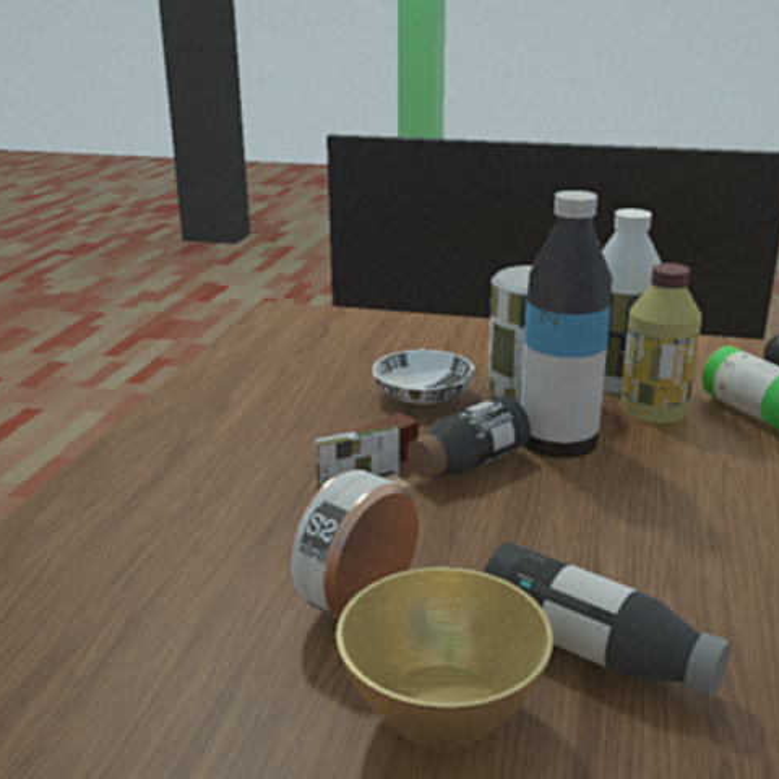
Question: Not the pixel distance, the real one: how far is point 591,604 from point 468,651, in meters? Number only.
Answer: 0.072

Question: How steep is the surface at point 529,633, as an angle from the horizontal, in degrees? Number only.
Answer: 69

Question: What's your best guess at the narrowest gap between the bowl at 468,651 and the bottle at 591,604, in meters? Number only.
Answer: 0.025

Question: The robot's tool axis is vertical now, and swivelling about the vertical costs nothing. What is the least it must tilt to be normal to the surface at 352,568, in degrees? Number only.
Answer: 90

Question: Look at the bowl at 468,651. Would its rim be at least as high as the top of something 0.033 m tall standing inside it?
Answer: yes

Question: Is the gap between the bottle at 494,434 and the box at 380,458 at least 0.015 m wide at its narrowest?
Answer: no

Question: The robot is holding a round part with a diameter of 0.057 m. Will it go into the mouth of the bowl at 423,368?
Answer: yes

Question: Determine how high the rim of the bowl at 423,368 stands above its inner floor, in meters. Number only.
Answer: 0.024

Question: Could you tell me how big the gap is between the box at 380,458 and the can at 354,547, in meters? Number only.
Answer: 0.091

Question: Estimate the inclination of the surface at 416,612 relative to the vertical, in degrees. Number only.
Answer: 26

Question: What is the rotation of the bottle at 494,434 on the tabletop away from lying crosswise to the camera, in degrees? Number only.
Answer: 40

